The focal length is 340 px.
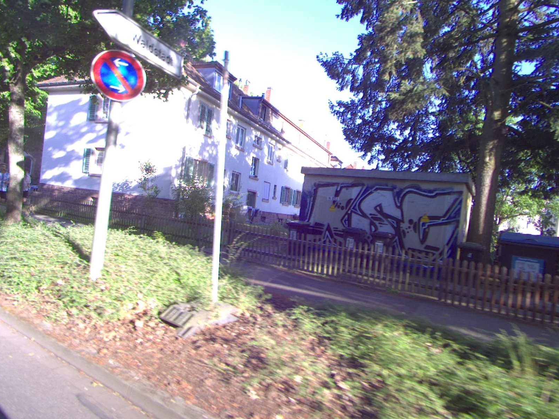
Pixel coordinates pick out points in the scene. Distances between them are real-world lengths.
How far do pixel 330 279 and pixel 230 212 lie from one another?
352 inches

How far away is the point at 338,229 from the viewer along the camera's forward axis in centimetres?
1067

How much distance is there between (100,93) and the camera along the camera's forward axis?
4.16 m

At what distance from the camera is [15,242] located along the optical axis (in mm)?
5458

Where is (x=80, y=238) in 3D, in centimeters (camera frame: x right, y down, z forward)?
(-334, 47, 582)

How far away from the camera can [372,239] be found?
10.0m

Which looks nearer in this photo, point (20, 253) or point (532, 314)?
point (20, 253)

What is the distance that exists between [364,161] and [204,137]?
867 cm

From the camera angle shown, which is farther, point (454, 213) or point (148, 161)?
point (148, 161)

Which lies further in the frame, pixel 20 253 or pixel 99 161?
pixel 99 161

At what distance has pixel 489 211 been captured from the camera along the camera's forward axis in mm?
11630

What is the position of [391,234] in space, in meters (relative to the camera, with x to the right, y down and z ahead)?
(3.05, 0.65, 9.29)

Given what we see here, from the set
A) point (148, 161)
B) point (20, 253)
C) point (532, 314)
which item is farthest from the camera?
point (148, 161)

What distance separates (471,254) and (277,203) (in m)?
20.3

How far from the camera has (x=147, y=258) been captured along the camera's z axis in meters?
5.16

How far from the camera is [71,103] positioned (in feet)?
65.0

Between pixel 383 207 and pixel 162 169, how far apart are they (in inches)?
445

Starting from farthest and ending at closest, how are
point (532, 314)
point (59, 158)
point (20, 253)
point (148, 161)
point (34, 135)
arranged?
point (34, 135)
point (59, 158)
point (148, 161)
point (532, 314)
point (20, 253)

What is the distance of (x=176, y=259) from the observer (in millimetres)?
5267

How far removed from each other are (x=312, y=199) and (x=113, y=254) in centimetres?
717

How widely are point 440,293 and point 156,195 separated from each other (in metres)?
12.5

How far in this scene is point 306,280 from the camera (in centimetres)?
715

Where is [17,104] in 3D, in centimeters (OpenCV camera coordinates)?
(-560, -216, 750)
